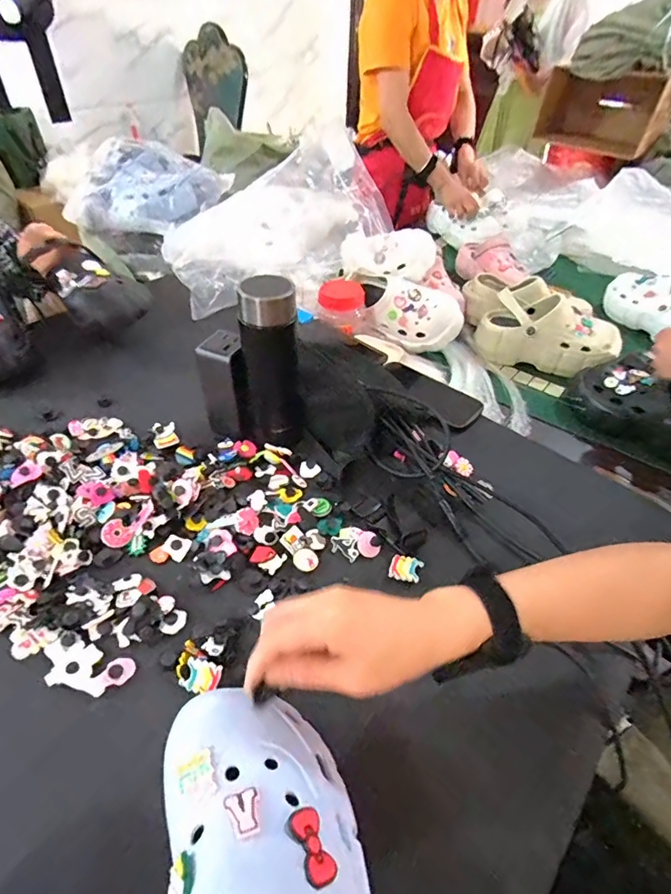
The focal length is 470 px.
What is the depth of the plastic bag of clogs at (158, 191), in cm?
112.0
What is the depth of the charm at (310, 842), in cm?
25.4
